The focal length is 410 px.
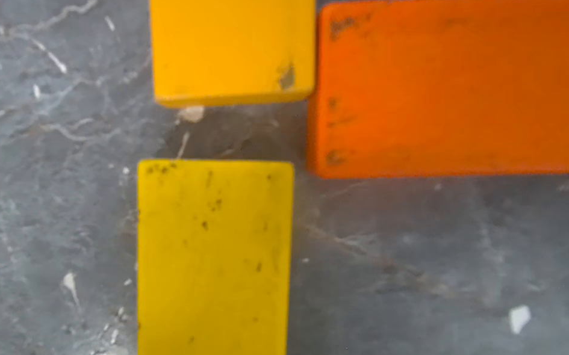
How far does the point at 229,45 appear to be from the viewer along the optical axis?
0.075 metres

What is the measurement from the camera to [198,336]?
7.4 cm

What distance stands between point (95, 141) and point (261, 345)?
0.055 meters

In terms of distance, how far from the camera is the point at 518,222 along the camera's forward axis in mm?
99

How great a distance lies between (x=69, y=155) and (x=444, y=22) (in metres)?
0.079

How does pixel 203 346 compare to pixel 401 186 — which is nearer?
pixel 203 346

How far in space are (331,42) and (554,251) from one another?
67 millimetres

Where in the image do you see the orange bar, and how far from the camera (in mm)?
[563,79], 85 mm

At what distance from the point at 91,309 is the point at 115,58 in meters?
0.054

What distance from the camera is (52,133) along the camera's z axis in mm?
86

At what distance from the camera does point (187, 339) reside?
73mm

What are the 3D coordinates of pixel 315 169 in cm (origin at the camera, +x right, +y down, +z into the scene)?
(0.5, -0.1, 8.1)

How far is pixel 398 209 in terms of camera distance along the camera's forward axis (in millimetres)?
96

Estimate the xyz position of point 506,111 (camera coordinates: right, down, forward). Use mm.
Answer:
(39, -10, 84)

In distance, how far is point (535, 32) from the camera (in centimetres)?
8.4

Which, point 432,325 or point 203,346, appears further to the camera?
point 432,325

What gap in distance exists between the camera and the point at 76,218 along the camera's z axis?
87 mm

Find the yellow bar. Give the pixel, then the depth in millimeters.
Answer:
[212,310], 74 millimeters
